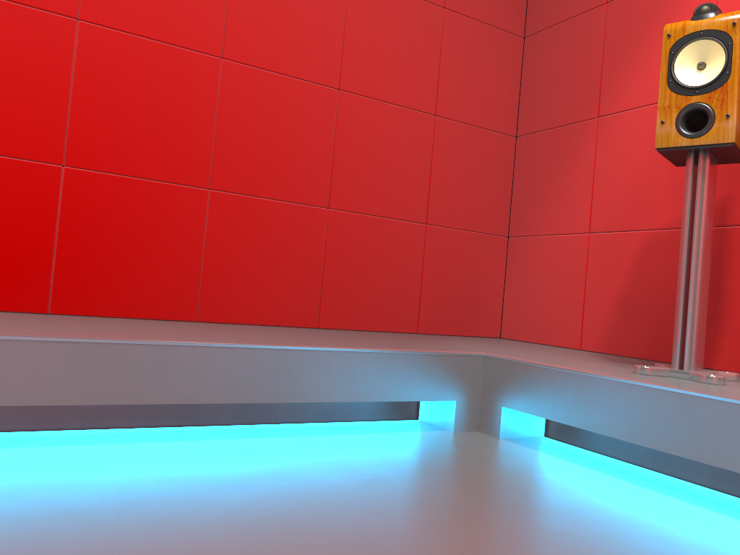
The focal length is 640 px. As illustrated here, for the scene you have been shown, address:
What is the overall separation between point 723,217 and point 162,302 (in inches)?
79.1

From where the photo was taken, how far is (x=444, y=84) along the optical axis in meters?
2.95

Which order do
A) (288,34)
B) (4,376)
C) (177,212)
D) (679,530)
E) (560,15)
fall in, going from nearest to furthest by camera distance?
(679,530) → (4,376) → (177,212) → (288,34) → (560,15)

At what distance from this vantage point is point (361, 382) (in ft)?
6.01

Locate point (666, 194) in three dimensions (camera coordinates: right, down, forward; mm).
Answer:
(1128, -317, 2436)

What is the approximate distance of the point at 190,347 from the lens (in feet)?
5.19

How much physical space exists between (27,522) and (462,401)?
4.29 ft

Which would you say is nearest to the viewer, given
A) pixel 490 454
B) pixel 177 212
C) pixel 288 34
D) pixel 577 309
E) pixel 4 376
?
pixel 4 376

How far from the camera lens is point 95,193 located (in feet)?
7.23

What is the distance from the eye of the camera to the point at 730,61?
5.65 ft

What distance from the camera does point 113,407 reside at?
5.52 feet

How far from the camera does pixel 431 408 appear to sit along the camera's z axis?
211cm

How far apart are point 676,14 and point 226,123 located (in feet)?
5.83

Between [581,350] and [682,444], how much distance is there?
1.25 m

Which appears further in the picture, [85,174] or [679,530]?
[85,174]

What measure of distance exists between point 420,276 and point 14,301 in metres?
1.61

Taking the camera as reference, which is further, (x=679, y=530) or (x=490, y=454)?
(x=490, y=454)

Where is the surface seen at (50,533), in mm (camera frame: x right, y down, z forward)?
(-489, 392, 981)

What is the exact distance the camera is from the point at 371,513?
3.93 feet

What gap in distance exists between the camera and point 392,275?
283cm

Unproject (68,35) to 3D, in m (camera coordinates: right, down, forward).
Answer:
(-1.01, -0.81, 2.15)

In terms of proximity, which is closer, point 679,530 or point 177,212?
point 679,530

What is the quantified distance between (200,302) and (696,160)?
5.64 ft
